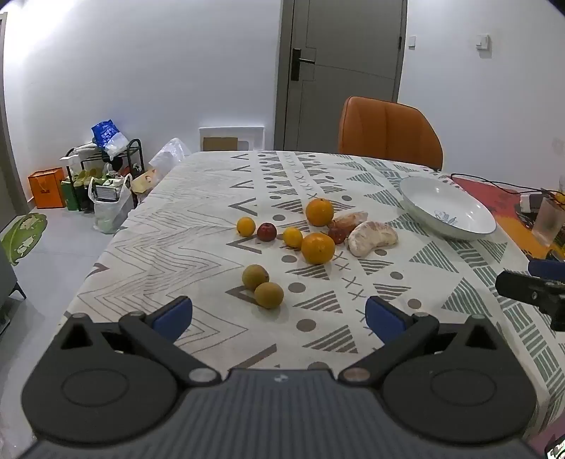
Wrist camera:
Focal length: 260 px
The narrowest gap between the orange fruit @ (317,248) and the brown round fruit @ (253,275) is 5.4 centimetres.
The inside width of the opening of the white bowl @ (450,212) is 19.0 centimetres.
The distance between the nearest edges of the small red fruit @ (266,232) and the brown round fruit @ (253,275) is 7.3 centimetres.
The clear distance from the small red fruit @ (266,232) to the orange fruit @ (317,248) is 4.6 centimetres.
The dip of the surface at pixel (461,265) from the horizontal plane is 0 deg.
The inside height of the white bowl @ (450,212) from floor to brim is 3.4 centimetres.
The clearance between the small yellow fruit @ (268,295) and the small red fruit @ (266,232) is 9.5 centimetres.
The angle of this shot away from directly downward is 56 deg.
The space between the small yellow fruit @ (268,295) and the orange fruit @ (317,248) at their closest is 6.2 centimetres.
